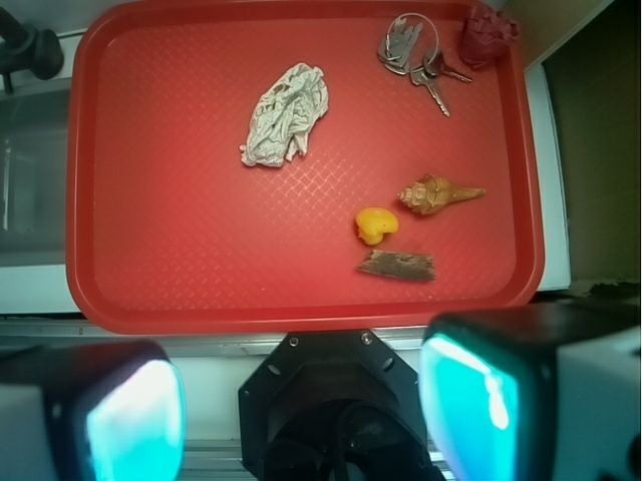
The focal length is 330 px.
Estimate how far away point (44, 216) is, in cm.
28.5
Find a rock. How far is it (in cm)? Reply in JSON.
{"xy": [398, 265], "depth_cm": 27.3}
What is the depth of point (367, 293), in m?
0.284
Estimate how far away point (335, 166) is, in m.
0.291
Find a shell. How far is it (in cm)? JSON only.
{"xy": [438, 194], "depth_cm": 26.4}
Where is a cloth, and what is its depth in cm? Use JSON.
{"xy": [286, 115], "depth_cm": 26.6}
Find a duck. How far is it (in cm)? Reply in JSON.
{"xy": [376, 225], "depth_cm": 26.4}
